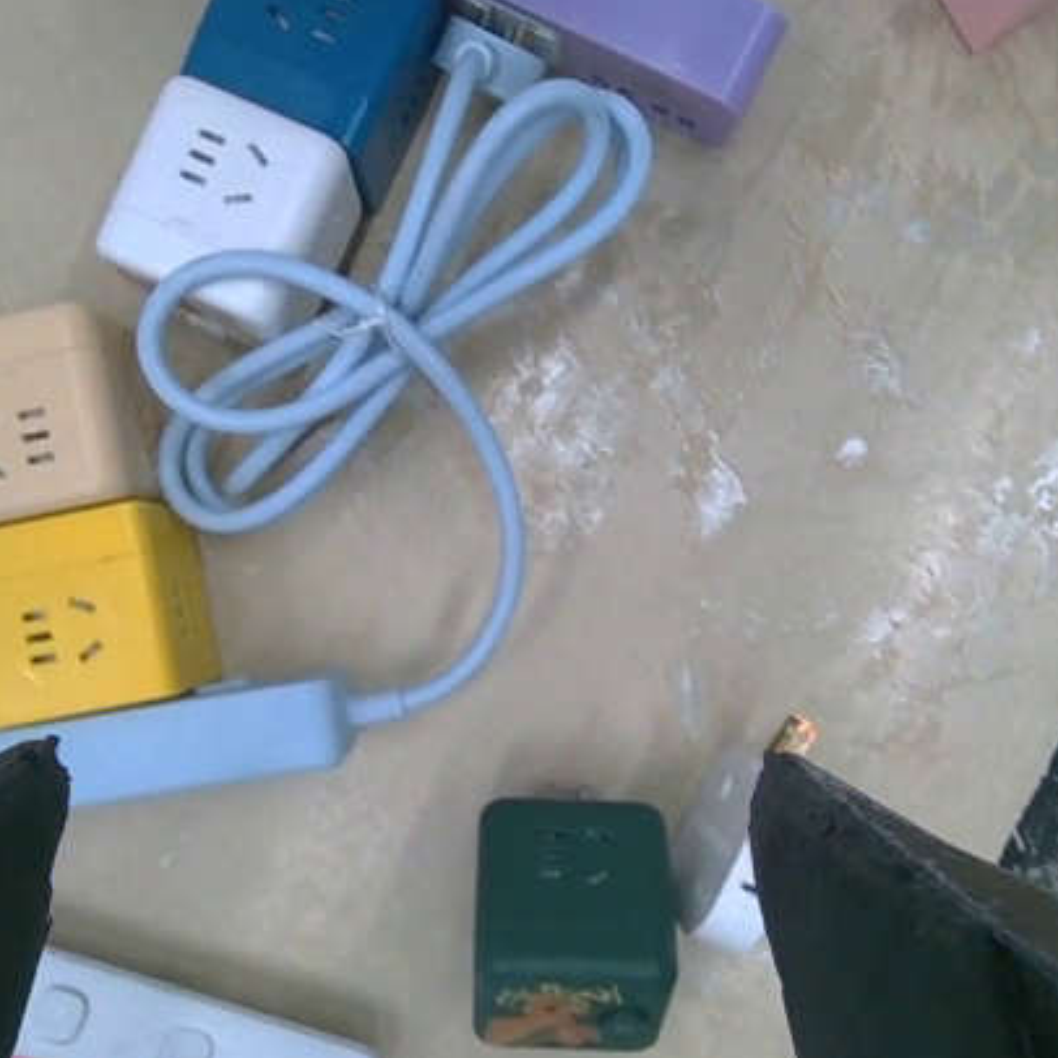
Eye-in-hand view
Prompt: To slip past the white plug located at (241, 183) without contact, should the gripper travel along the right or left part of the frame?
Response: Right

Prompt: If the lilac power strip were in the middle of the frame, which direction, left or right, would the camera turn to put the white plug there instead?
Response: Left

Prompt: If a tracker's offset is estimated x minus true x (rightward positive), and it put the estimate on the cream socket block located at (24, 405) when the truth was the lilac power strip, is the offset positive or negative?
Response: Negative

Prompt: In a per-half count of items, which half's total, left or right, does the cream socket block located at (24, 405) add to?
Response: Left

